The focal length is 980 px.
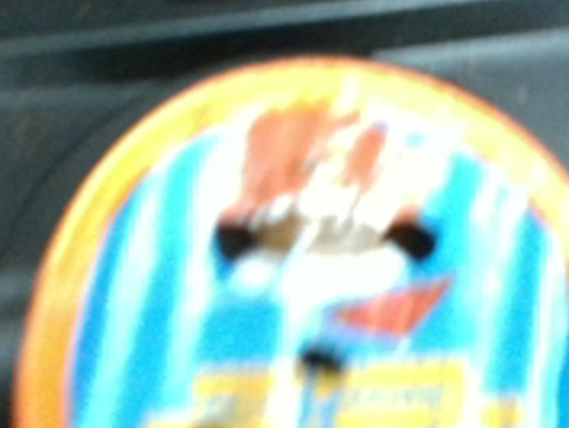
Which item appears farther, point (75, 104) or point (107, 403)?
point (75, 104)

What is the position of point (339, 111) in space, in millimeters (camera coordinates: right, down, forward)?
(5, -9, 85)

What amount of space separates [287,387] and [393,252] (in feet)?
0.046

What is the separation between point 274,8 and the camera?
0.095 m

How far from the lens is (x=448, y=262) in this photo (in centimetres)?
8.2

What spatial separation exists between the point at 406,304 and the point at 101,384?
2.5 centimetres

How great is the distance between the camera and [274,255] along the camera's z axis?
3.25 inches

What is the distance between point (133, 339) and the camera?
0.264 ft

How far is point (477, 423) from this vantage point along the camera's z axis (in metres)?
0.079

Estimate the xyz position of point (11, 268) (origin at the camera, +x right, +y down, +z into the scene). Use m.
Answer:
(-0.025, 0.005, 0.093)

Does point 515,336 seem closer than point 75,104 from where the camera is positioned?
Yes

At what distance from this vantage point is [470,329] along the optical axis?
0.265ft

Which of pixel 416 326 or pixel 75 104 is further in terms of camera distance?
pixel 75 104

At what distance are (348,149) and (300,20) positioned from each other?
18 mm

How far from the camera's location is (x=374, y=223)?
0.083m

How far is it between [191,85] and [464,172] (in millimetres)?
31

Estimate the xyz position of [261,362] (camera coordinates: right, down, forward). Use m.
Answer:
(-0.002, 0.012, 0.080)

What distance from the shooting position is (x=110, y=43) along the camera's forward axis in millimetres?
96

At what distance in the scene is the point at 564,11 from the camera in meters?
0.101
